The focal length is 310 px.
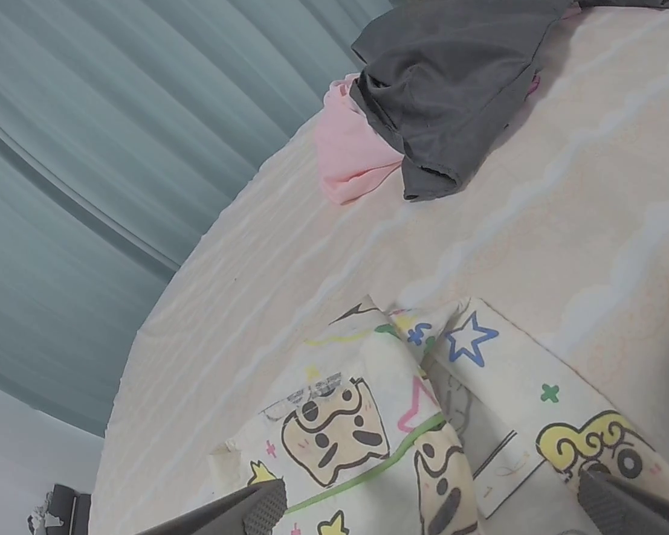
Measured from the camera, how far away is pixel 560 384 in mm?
85

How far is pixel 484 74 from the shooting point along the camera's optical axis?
20.5 cm

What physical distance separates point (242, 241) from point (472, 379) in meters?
0.549

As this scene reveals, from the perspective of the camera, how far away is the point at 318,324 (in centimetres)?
22.6

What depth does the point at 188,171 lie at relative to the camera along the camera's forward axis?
1392mm

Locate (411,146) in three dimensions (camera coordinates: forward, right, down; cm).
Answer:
(23.9, 5.6, -9.7)

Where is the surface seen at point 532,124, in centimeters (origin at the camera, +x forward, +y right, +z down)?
(19.1, 13.4, -11.1)

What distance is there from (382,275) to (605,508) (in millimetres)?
172

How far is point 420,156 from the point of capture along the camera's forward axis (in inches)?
8.80

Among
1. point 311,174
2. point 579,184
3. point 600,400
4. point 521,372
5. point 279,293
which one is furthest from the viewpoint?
point 311,174

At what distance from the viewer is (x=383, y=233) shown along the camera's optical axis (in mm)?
236

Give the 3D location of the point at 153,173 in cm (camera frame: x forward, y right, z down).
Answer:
(136.2, -81.2, -42.8)

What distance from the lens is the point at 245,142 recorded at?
1382 millimetres

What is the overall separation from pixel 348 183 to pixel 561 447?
0.935 feet

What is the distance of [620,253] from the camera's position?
94 mm

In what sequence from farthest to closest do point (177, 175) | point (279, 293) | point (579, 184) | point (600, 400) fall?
point (177, 175)
point (279, 293)
point (579, 184)
point (600, 400)

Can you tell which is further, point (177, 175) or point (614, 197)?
point (177, 175)

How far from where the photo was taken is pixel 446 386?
122mm

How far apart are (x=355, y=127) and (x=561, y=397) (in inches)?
11.82

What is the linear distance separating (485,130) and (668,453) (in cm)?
21.4

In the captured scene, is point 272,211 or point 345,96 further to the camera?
point 272,211

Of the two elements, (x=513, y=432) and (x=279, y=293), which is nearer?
(x=513, y=432)

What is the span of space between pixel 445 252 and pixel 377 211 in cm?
10.4
